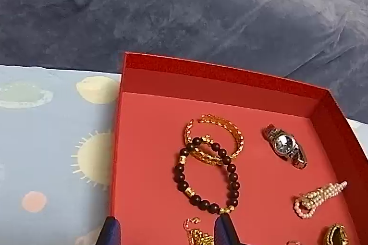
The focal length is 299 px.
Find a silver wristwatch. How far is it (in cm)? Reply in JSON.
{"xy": [285, 145], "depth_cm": 29.0}
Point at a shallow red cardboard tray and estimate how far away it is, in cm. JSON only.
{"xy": [338, 126], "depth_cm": 29.3}
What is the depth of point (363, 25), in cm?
74.1
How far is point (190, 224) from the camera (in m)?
0.23
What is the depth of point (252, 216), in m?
0.24
